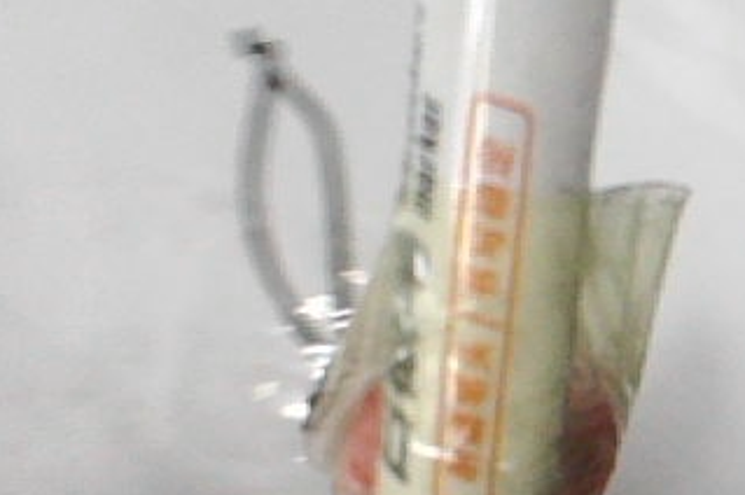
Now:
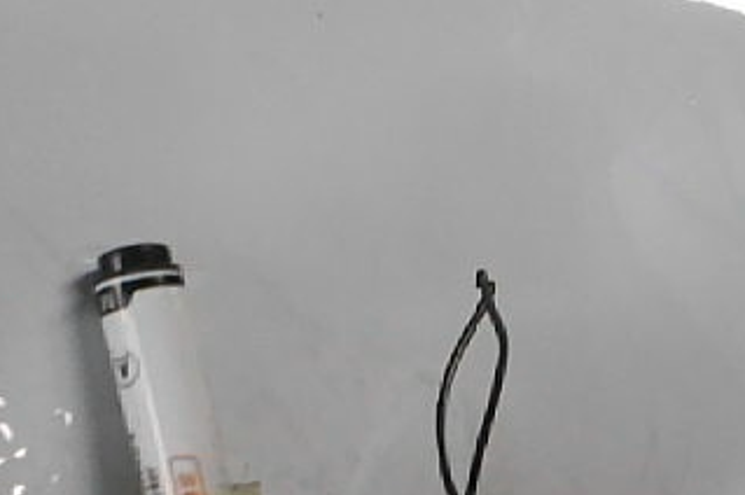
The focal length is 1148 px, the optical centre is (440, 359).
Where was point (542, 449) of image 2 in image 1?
hidden
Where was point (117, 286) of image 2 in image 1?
out of view
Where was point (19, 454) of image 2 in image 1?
out of view
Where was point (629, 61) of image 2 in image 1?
out of view
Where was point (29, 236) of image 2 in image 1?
out of view
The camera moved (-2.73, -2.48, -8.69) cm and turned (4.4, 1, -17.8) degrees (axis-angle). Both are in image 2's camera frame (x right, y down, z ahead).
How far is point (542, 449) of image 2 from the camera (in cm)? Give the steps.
Match in image 1: hidden, so can't triangulate
Depth by eye ≈ 29.0 cm
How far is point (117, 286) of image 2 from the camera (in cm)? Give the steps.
Match in image 1: out of view, so can't triangulate
Depth by eye ≈ 20.0 cm
